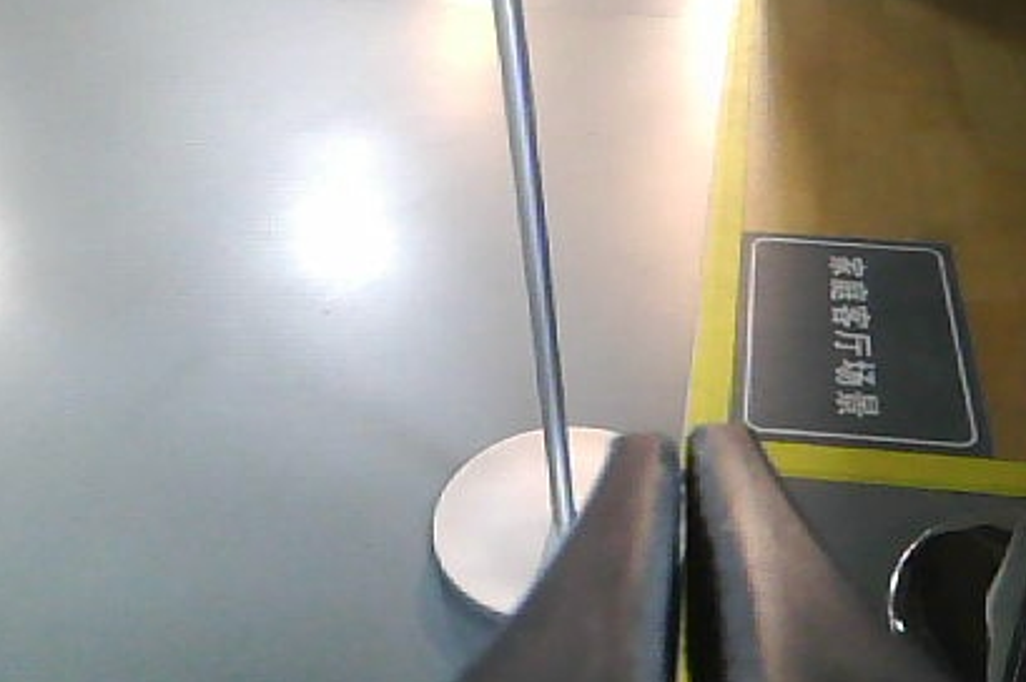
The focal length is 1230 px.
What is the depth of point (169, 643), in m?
1.18
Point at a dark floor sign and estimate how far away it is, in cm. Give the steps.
Location: (854, 332)
Opposite edges: (741, 335), (971, 349)
Apparent span = sqrt((971 - 741)**2 + (349 - 335)**2) = 230 px
Actual span ~ 28.9 cm
Depth = focal length * actual span / apparent span = 1230 * 28.9 / 230 = 154.6 cm
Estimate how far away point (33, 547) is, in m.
1.28
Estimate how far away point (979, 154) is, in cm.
196.1
